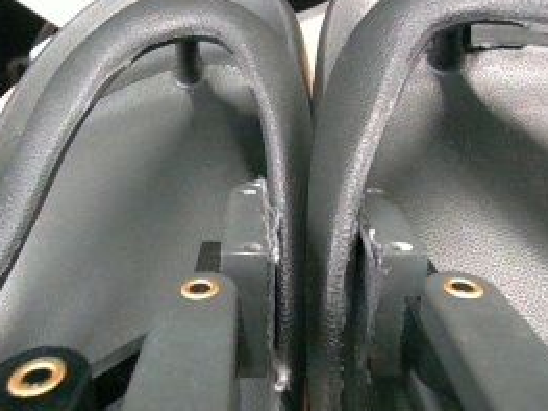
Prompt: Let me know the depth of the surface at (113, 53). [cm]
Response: 10.2

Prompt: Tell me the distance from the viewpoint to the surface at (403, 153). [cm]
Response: 12.5

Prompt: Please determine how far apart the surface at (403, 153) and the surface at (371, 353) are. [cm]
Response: 6.4

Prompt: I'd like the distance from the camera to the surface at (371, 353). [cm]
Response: 7.8

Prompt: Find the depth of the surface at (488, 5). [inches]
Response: 3.3

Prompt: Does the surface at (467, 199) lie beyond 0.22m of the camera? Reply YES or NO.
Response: NO

